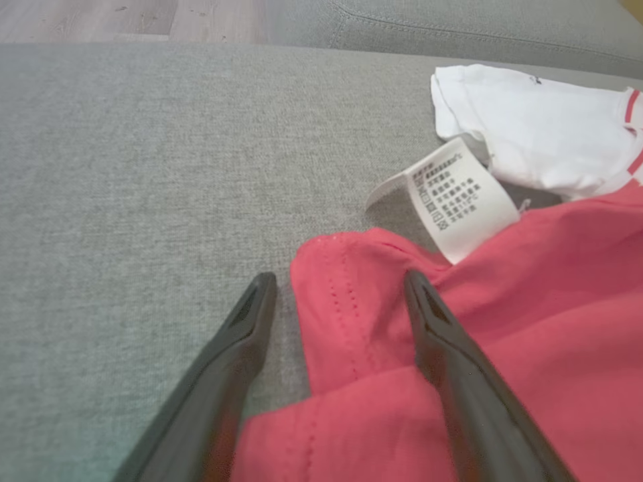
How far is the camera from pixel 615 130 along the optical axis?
0.538ft

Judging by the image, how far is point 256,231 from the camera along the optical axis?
0.364 feet

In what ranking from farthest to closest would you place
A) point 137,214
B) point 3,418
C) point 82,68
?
1. point 82,68
2. point 137,214
3. point 3,418

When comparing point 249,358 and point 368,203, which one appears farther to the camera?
point 368,203

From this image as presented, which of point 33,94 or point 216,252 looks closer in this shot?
point 216,252

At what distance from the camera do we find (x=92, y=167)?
121 millimetres

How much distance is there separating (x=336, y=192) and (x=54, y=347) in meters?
0.097

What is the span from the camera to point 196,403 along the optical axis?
0.063 meters

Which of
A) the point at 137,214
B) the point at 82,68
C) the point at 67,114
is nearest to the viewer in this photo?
the point at 137,214

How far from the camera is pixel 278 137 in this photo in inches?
5.57

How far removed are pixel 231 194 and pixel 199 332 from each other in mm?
51

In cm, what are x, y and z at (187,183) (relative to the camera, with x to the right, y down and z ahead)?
(-4.8, -2.0, 12.0)

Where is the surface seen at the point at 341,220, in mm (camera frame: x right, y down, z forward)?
(7, -7, 118)

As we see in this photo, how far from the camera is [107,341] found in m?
0.086

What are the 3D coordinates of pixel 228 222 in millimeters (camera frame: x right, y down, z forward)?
(-31, -6, 112)

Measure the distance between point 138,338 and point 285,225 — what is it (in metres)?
0.054

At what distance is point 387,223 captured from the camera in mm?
118

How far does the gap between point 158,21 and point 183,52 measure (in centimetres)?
94.6

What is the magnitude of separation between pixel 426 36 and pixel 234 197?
1.154 ft

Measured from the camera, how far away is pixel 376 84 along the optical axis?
0.600 feet

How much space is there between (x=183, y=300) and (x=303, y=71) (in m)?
0.142

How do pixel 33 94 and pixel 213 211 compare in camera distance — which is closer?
pixel 213 211

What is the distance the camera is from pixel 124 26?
0.876 m
